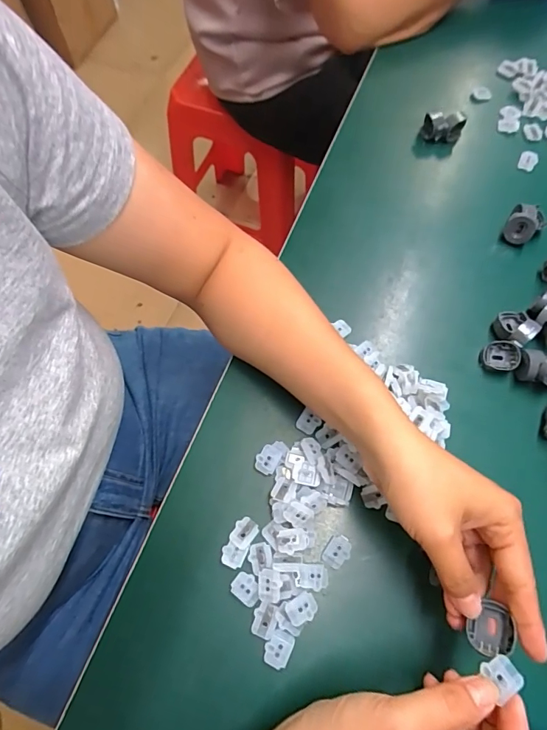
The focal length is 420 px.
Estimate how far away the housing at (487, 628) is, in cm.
24.6
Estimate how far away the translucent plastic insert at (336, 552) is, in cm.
31.5
